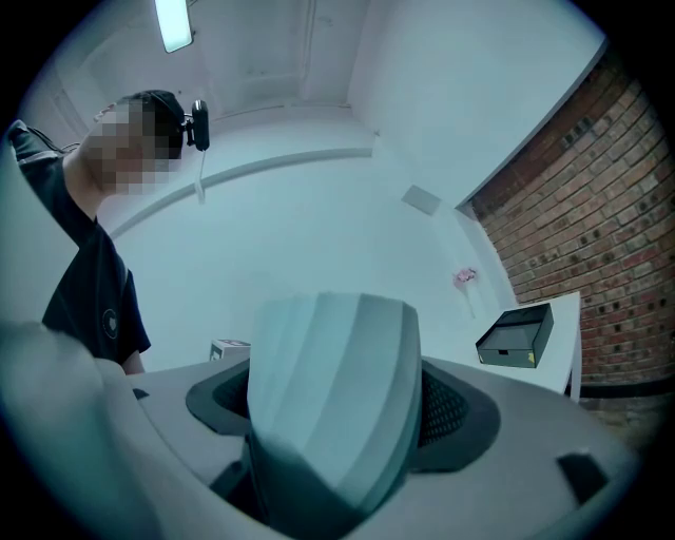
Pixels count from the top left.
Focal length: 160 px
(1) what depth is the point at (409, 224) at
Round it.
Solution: 0.88 metres
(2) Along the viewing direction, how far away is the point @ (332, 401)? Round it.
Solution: 0.06 metres
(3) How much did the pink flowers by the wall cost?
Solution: Can't tell from the photo.
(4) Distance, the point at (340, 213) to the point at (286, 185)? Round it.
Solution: 0.36 metres
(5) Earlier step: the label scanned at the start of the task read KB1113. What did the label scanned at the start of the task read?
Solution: The label read KB1113.
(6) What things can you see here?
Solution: Person, ridged pale object, black box, white table, pink flowers, brick wall, ceiling light.
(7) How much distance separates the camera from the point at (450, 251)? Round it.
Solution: 0.86 metres
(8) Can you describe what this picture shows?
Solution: A fisheye view of a white room with a brick wall shows a ridged pale object close to the camera, a person in a dark shirt on the left, and a black box on a white table on the right.
